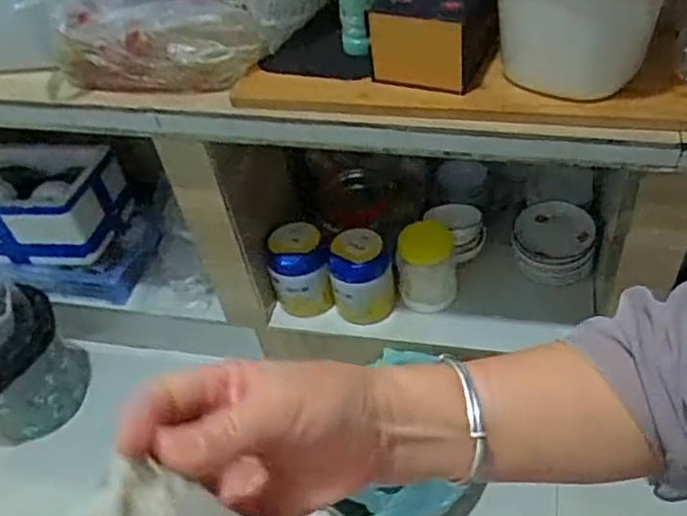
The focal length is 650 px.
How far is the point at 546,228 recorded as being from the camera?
153.3 centimetres

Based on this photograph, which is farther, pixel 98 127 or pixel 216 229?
pixel 216 229

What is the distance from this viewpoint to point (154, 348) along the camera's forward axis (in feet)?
5.56

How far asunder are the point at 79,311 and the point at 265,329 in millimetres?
450

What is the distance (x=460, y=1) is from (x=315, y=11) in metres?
0.29

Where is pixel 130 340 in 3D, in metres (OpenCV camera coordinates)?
(-0.507, 0.200, 1.685)

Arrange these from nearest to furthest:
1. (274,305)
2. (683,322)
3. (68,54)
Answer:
(683,322), (68,54), (274,305)

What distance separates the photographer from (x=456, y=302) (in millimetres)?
1470

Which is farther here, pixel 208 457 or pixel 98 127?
pixel 98 127

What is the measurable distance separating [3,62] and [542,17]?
2.997 feet

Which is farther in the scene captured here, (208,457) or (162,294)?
(162,294)

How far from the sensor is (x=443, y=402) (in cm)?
29.7

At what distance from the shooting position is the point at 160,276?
1.66m

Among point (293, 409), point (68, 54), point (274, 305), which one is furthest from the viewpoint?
point (274, 305)

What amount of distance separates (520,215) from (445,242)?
23.9 cm

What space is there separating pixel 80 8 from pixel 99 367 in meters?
0.95

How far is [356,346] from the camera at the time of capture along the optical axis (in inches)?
57.33

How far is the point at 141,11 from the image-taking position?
3.528 ft

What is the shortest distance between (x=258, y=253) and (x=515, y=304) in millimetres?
592

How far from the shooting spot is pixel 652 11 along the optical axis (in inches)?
34.03

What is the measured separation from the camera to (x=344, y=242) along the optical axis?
55.07 inches

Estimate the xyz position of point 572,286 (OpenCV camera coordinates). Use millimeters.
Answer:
(528, 66, 1419)

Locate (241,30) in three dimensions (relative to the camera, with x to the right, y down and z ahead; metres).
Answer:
(-0.156, -0.364, 1.068)
